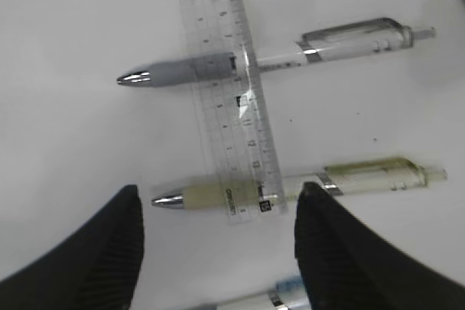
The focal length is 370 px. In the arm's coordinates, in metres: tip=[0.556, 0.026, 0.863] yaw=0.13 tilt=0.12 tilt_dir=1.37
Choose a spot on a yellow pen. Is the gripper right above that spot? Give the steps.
Yellow pen: pixel (357, 174)
Where the gripper would land: (210, 127)
Gap right in the image ≈ 0.074 m
Gap up in the image ≈ -0.026 m
Image right, in the arm's axes = (cos(yaw), sin(yaw)) = (cos(0.13), sin(0.13)) = (0.992, 0.130)
Image up, in the arm's axes = (-sin(yaw), cos(yaw)) = (-0.130, 0.992)
Move = gap right × image right + gap up × image up = 0.074 × (0.992, 0.130) + (-0.026) × (-0.130, 0.992) = (0.077, -0.016) m
Target = tip + move = (0.556, 0.026) + (0.077, -0.016) = (0.633, 0.010) m
Length of the move = √(0.077² + (-0.016)²) = 0.079 m
Lined up (within 0.02 m)? 0.079 ≥ 0.02, so no
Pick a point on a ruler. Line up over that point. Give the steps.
Ruler: pixel (220, 61)
Where the gripper would land: (210, 127)
Gap right in the image ≈ 0.005 m
Gap up in the image ≈ 0.031 m
Image right, in the arm's axes = (cos(yaw), sin(yaw)) = (cos(0.13), sin(0.13)) = (0.992, 0.130)
Image up, in the arm's axes = (-sin(yaw), cos(yaw)) = (-0.130, 0.992)
Move = gap right × image right + gap up × image up = 0.005 × (0.992, 0.130) + 0.031 × (-0.130, 0.992) = (0.001, 0.031) m
Target = tip + move = (0.556, 0.026) + (0.001, 0.031) = (0.557, 0.057) m
Length of the move = √(0.001² + 0.031²) = 0.031 m
Lined up before moving (within 0.02 m)? 0.031 ≥ 0.02, so no
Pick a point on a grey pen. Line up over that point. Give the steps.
Grey pen: pixel (190, 70)
Where the gripper would land: (210, 127)
Gap right in the image ≈ -0.010 m
Gap up in the image ≈ 0.026 m
Image right, in the arm's axes = (cos(yaw), sin(yaw)) = (cos(0.13), sin(0.13)) = (0.992, 0.130)
Image up, in the arm's axes = (-sin(yaw), cos(yaw)) = (-0.130, 0.992)
Move = gap right × image right + gap up × image up = -0.010 × (0.992, 0.130) + 0.026 × (-0.130, 0.992) = (-0.013, 0.024) m
Target = tip + move = (0.556, 0.026) + (-0.013, 0.024) = (0.543, 0.050) m
Length of the move = √((-0.013)² + 0.024²) = 0.027 m
Lined up before moving (within 0.02 m)? 0.027 ≥ 0.02, so no
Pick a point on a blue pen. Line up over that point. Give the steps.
Blue pen: pixel (281, 300)
Where the gripper would land: (210, 127)
Gap right in the image ≈ 0.038 m
Gap up in the image ≈ -0.096 m
Image right, in the arm's axes = (cos(yaw), sin(yaw)) = (cos(0.13), sin(0.13)) = (0.992, 0.130)
Image up, in the arm's axes = (-sin(yaw), cos(yaw)) = (-0.130, 0.992)
Move = gap right × image right + gap up × image up = 0.038 × (0.992, 0.130) + (-0.096) × (-0.130, 0.992) = (0.050, -0.090) m
Target = tip + move = (0.556, 0.026) + (0.050, -0.090) = (0.606, -0.064) m
Length of the move = √(0.050² + (-0.090)²) = 0.103 m
Lined up before moving (within 0.02 m)? 0.103 ≥ 0.02, so no
